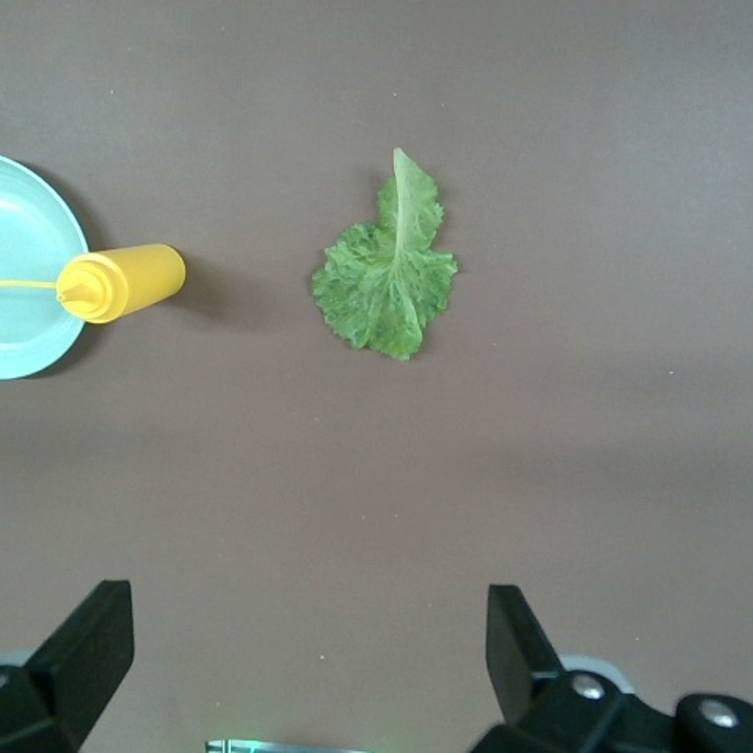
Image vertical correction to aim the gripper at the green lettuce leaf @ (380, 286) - Up
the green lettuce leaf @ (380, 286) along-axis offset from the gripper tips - 37.6 centimetres
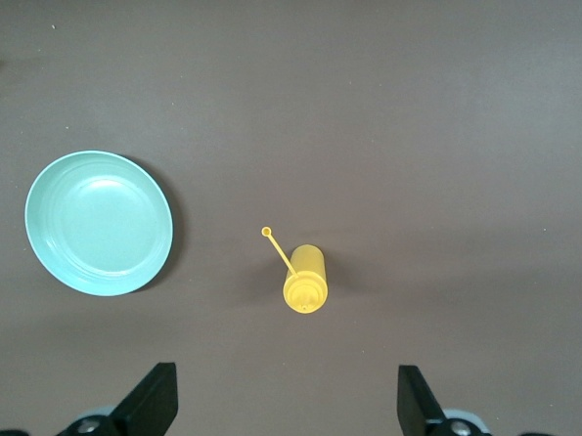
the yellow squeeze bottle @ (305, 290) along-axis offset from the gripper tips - 23.2 centimetres
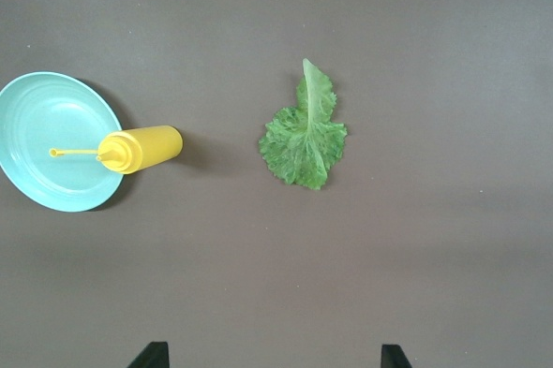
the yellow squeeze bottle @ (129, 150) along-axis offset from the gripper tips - 24.6 centimetres
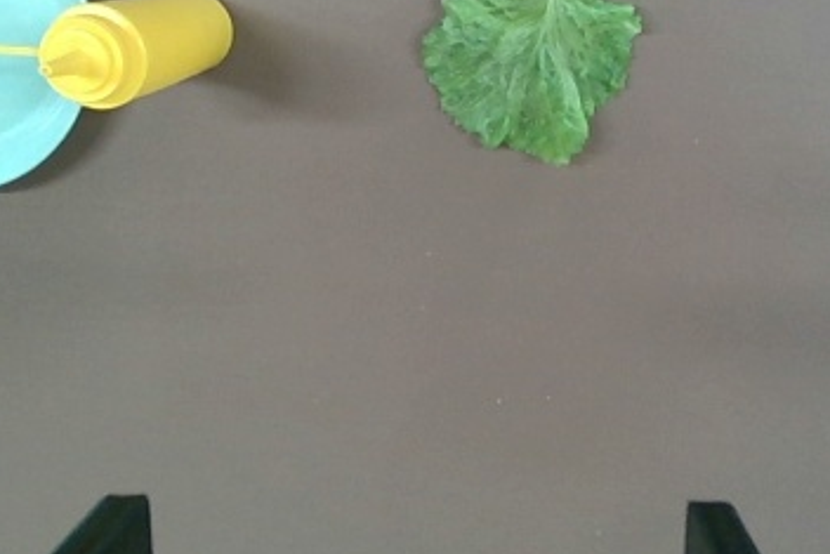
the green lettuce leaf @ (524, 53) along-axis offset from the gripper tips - 37.6 centimetres
